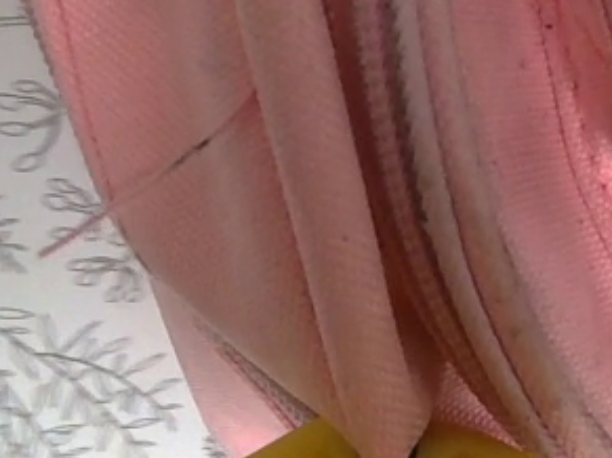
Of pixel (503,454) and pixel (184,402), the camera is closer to pixel (503,454).
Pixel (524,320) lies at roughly 8 cm from the camera.
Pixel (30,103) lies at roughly 17 cm from the camera.
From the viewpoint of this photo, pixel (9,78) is 17 cm away.
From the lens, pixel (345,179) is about 8 cm away.
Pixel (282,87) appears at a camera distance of 7 cm.
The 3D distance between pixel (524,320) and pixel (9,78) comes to 12 cm.
